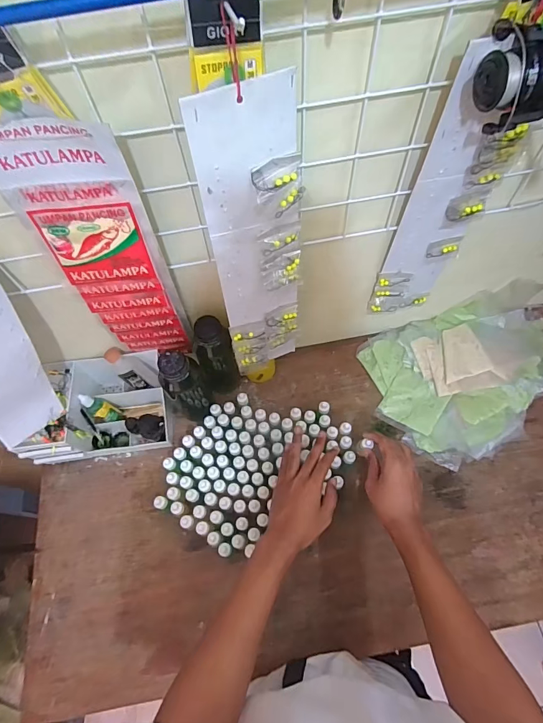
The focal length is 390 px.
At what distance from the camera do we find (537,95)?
0.328 meters

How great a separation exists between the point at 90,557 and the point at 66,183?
544 mm

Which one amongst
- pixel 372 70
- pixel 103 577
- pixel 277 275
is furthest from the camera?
pixel 103 577

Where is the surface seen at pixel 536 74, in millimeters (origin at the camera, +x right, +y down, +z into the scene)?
(202, -219, 299)

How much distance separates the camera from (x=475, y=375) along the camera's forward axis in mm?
673

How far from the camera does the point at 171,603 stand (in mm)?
583

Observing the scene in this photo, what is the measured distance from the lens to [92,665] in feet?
1.819

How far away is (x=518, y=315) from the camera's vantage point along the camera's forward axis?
0.710m

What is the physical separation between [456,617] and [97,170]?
0.559m

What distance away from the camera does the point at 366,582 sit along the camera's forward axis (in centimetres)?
58.5

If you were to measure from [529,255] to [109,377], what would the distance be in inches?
29.73

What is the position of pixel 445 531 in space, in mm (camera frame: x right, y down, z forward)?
(272, 266, 613)

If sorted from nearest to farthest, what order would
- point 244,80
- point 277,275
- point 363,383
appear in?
point 244,80
point 277,275
point 363,383

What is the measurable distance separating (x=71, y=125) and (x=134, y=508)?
0.546 metres

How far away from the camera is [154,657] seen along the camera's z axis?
55.6 cm

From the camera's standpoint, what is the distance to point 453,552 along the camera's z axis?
0.600 meters

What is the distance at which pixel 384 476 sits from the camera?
532 millimetres

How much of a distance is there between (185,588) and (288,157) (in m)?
0.594

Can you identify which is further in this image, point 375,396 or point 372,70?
point 375,396

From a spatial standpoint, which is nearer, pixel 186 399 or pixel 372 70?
pixel 372 70

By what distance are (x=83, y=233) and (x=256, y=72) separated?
0.729 ft

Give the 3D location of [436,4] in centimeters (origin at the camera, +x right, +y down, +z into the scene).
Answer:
(12.7, -27.5, 30.2)

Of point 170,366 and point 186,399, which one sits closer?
point 170,366
